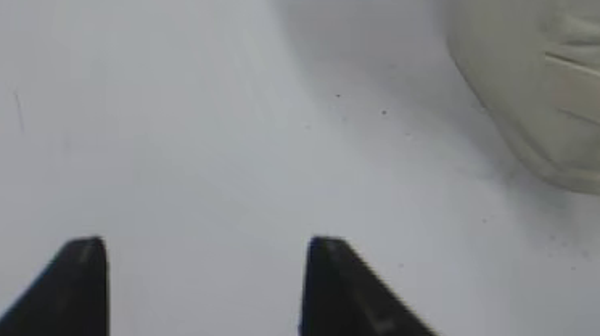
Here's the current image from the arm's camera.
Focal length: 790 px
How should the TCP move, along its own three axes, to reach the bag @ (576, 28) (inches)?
right 6.6 in, then down 1.2 in, then forward 9.3 in

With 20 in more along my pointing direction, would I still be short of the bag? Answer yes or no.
no

